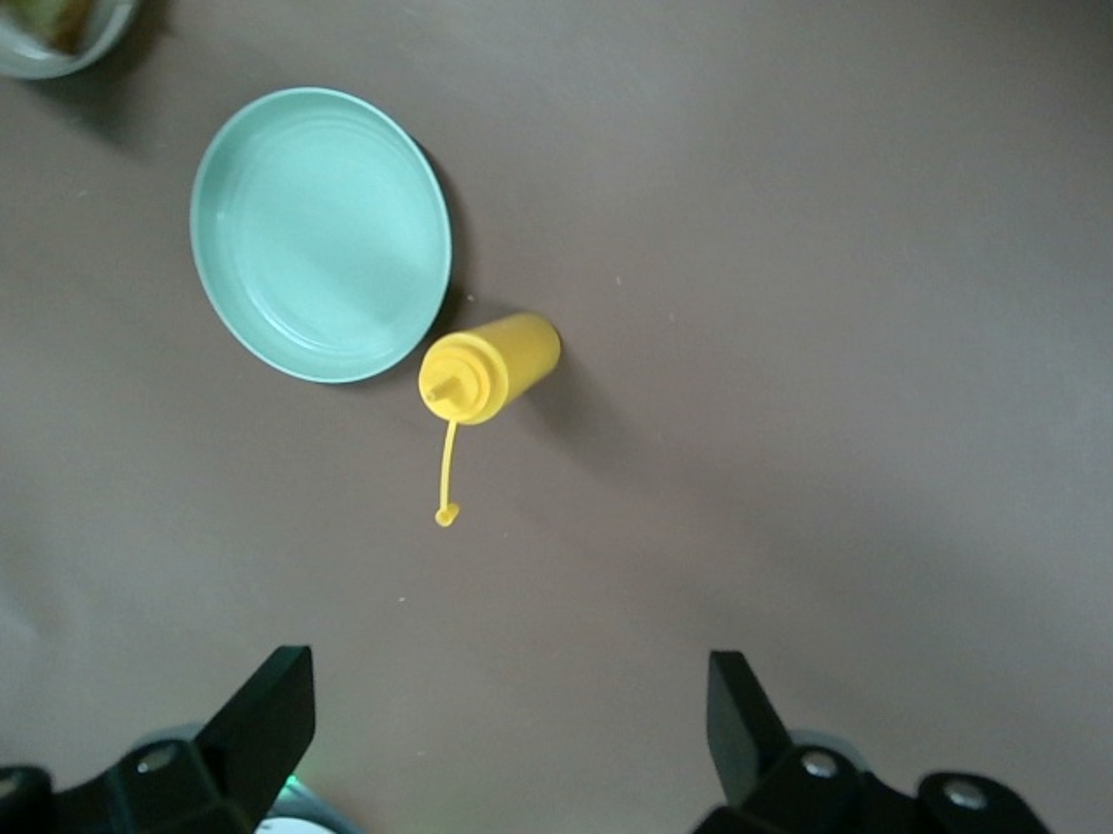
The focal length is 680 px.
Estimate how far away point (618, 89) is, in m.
0.423
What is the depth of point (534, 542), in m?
0.514
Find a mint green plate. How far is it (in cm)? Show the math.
Position in the image: (319, 216)
Edge pixels: (320, 89), (320, 381)
Size in the image = 381 - 89 = 292 px
True size ~ 19.8 cm
Distance = focal length * true size / size in the image = 680 * 19.8 / 292 = 46.1 cm
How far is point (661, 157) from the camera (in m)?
0.427
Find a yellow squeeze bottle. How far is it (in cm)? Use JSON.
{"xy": [477, 369], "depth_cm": 32.9}
